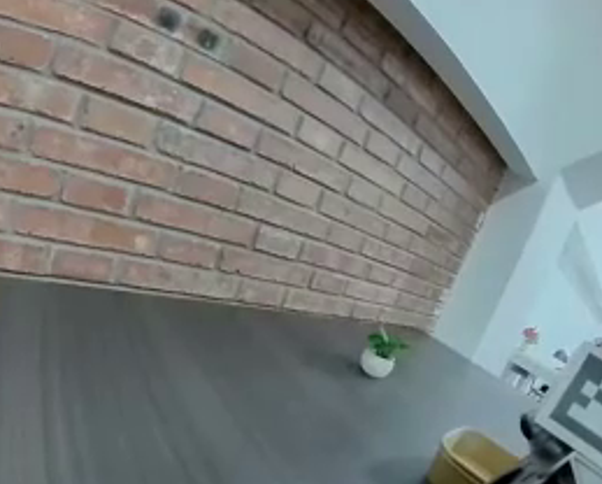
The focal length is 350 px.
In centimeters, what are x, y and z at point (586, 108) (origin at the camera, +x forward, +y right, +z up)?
(99.1, 95.3, 52.2)

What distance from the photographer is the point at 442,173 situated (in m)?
1.005

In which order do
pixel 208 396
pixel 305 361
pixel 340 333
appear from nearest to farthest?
pixel 208 396, pixel 305 361, pixel 340 333

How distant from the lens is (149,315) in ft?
1.779

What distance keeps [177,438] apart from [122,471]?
0.225 feet

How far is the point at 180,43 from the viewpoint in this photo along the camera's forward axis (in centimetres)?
55.8

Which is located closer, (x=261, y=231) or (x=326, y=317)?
(x=261, y=231)

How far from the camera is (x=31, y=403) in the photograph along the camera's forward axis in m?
0.265

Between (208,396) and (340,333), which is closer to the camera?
(208,396)

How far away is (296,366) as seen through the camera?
0.540m

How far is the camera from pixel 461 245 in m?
1.188

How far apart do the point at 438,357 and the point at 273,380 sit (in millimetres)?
627

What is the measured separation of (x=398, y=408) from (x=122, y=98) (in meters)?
0.664

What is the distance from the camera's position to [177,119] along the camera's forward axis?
0.592 m

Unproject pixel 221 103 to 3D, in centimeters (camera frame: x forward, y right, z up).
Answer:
(62.6, -14.0, 24.5)

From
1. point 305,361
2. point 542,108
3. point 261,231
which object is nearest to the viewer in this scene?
point 305,361

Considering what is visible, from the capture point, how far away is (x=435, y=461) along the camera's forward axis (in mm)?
334

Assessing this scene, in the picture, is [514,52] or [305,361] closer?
[305,361]

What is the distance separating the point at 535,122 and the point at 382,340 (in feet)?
2.893

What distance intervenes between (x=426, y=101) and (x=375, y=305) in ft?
1.927

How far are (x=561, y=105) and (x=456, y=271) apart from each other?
0.699m

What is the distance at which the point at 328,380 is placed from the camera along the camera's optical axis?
1.738 ft

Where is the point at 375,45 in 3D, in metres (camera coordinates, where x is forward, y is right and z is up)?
(0.755, 0.152, 0.443)
